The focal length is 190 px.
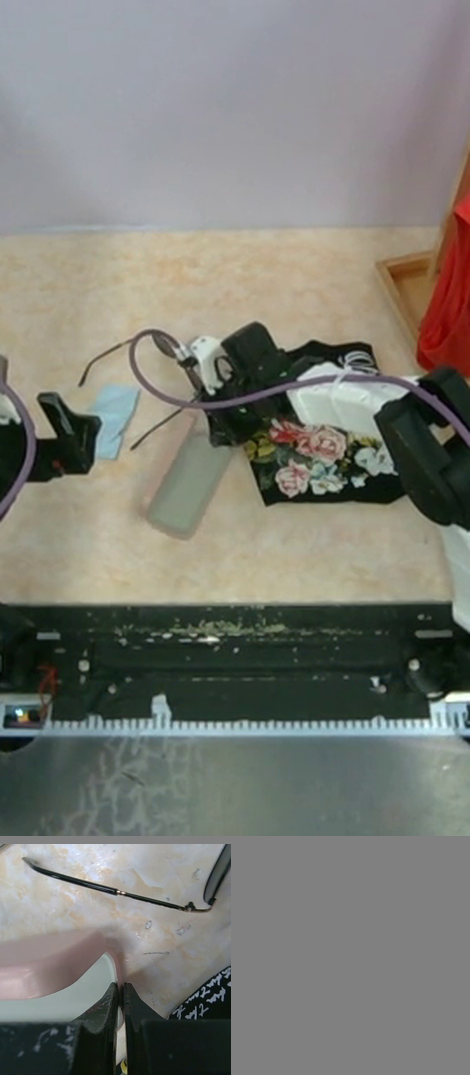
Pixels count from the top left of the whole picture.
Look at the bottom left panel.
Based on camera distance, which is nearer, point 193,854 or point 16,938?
point 193,854

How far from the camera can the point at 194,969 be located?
0.13m

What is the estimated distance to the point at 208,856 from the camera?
120 mm

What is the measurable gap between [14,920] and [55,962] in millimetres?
120

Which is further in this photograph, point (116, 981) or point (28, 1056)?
point (116, 981)

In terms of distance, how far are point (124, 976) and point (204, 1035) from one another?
11.9cm

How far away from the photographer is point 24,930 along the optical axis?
0.562 feet

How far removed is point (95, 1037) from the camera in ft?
0.13

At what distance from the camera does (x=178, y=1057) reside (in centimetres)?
3.0

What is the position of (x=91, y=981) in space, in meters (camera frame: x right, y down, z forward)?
(-0.020, 0.019, 0.159)

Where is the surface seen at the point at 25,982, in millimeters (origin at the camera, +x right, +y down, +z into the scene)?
(-35, 9, 75)

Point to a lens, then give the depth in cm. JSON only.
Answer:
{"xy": [221, 870], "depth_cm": 11.9}

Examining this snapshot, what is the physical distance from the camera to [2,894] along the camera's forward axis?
172mm

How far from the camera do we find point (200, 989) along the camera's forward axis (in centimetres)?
12.5

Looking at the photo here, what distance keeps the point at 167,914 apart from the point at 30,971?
0.10 meters

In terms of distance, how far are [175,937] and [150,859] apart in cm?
5.8

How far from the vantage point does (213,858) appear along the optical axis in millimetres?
119

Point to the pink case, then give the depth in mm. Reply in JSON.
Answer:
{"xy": [36, 964], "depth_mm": 76}

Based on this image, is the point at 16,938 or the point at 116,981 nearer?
the point at 116,981
